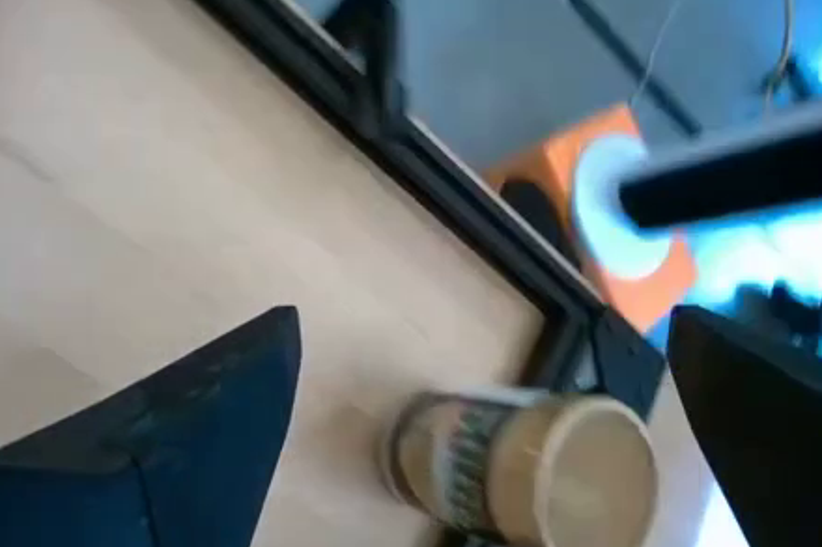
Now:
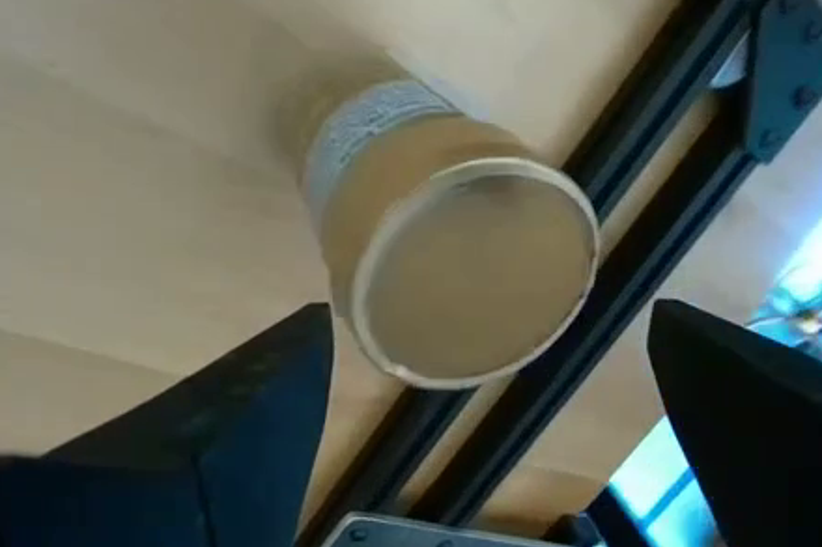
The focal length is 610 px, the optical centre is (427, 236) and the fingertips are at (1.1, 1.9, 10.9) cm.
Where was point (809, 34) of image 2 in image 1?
[632, 351]
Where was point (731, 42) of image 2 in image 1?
[581, 351]
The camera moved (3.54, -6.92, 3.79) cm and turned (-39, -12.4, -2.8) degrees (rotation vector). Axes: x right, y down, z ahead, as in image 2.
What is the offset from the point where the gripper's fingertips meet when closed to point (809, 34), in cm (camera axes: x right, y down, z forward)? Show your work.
In image 1: (632, 351)
Lens distortion: small
With the camera's turn undone = (632, 351) rotated by (39, 12.4, 2.8) degrees = (838, -89)
Disparity in y = -89 - 34 = -123 px
Pixels from centre = -89 - 236 = -325 px
Depth = (focal length × move down - pixels from centre × move ahead) / disparity = (610 × (-6.92) - (-325) × 3.79) / (-123) = (-4221.2 - (-1231.75)) / (-123) = -2989.45 / (-123) = 24.3 cm
Right of the camera ≈ 15.4 cm
Down from the camera ≈ -8.2 cm
Offset = (right, down, depth) - fingertips = (15.4, -8.2, 24.3) - (1.1, 1.9, 10.9) = (14.3, -10.1, 13.4) cm
Between the fingers? no
